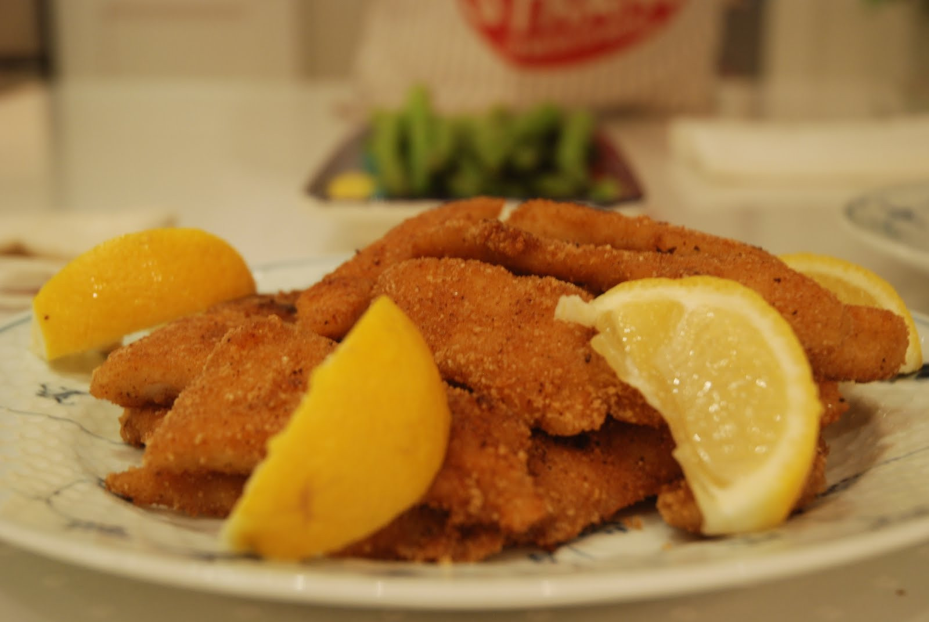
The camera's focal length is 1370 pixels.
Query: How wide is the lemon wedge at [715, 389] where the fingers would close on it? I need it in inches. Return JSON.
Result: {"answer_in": 1.5}
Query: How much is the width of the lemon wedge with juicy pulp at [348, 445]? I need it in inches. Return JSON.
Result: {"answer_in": 1.3}
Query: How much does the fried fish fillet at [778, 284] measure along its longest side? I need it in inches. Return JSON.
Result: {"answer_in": 5.4}
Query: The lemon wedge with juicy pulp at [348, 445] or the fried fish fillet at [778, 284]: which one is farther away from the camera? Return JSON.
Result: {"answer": "fried fish fillet"}
